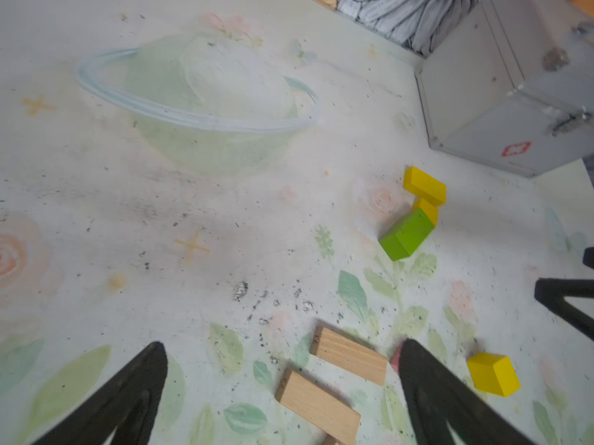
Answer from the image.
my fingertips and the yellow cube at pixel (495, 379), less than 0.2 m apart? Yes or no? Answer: no
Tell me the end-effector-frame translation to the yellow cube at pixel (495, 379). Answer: right 0.228 m, down 0.180 m, forward 0.101 m
